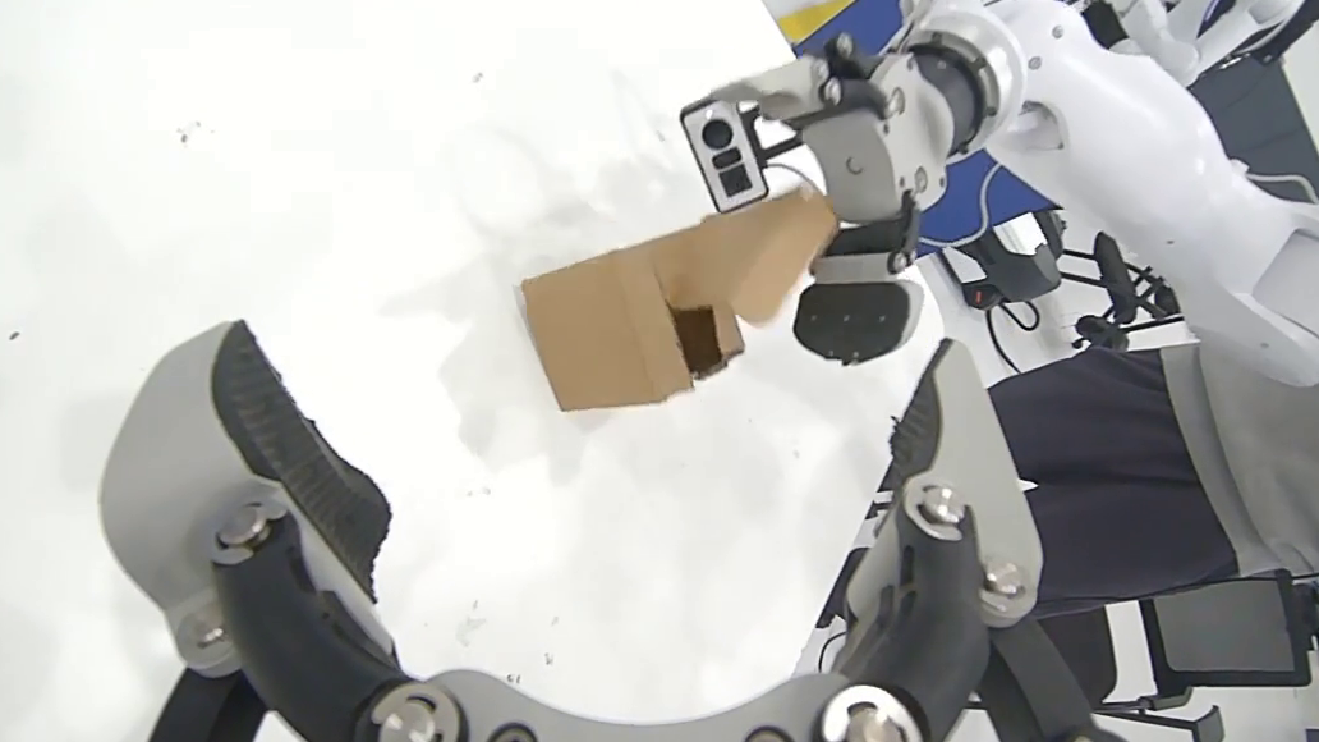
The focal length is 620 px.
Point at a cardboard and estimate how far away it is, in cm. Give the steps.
Pixel: (628, 326)
Endpoints: (668, 234), (715, 372)
Apparent span = sqrt((715 - 668)**2 + (372 - 234)**2) = 146 px
True span ~ 7.7 cm
Distance = focal length * true span / apparent span = 620 * 7.7 / 146 = 32.7 cm
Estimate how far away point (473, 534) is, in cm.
30.6
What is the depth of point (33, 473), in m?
0.210
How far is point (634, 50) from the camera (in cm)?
51.1
